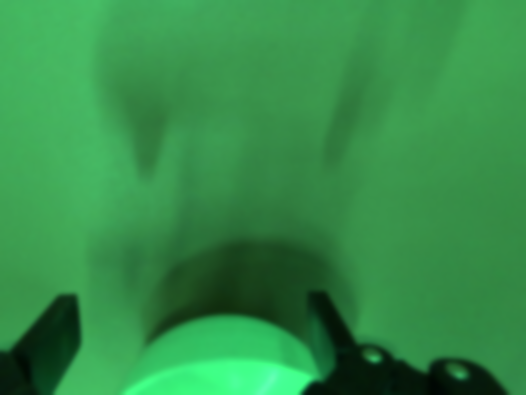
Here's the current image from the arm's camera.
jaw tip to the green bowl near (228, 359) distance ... 34 mm
